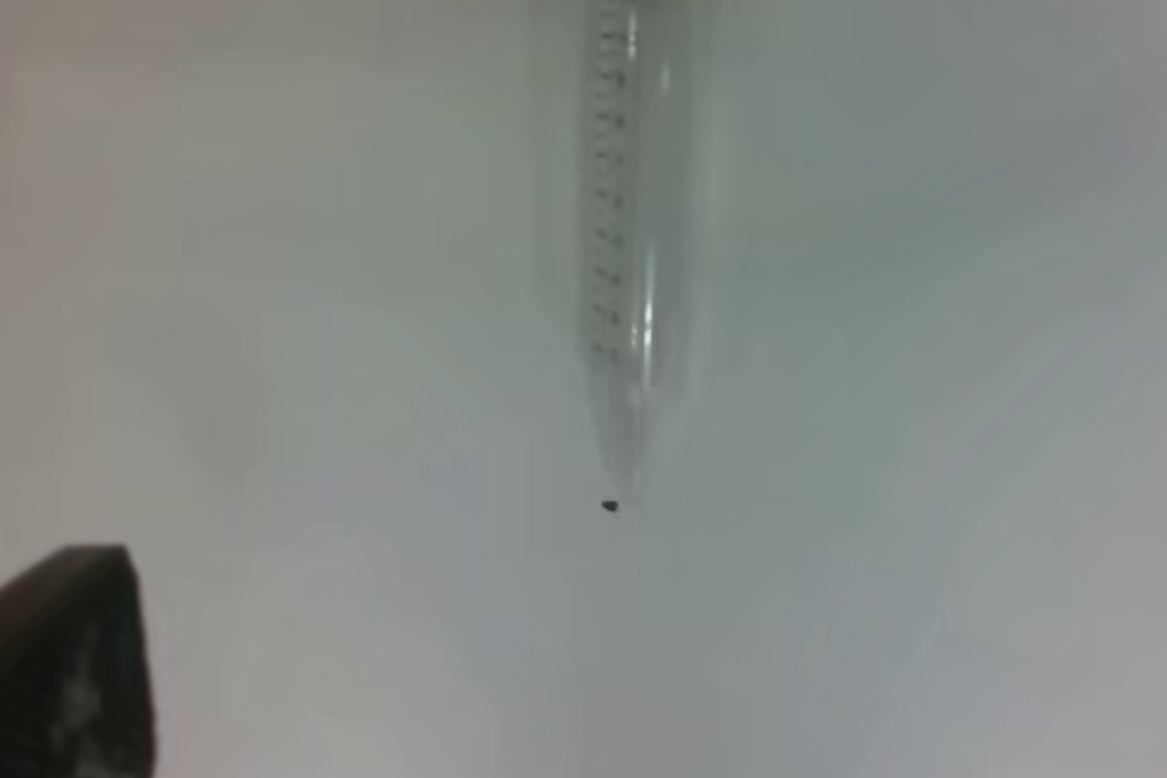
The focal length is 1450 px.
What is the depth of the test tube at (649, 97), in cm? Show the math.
Actual size ≈ 1.8 cm
Edge pixels: (584, 93), (695, 101)
Size in pixels = √((695 − 584)² + (101 − 93)²) = 111 px
Depth = focal length × actual size / size in pixels = 1450 × 1.8 / 111 = 23.5 cm
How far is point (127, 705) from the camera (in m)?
0.116
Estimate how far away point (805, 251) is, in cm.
24.5
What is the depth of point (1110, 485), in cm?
25.4
